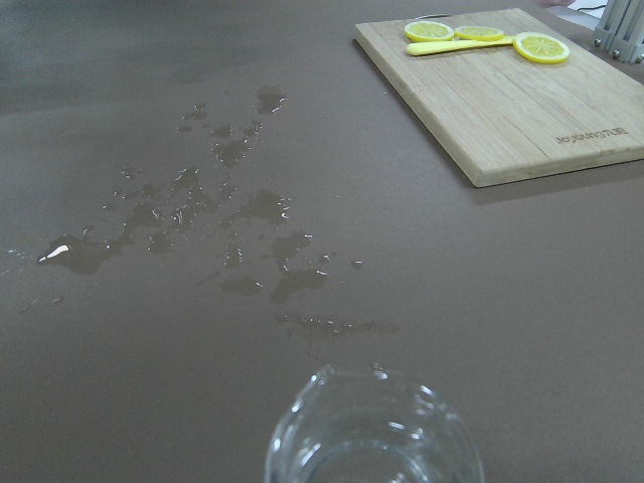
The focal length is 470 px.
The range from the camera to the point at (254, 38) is 0.603 m.
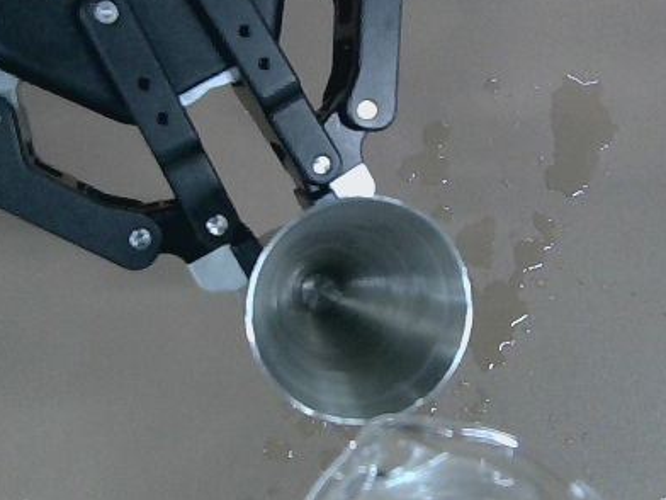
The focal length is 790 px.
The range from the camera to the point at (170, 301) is 0.362 m.
